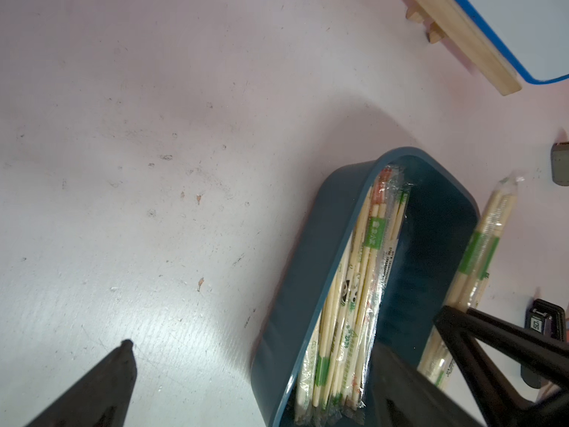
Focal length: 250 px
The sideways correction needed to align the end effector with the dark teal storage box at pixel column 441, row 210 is 18.8 cm to the right.
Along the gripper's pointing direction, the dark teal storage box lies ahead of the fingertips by 16.1 cm.
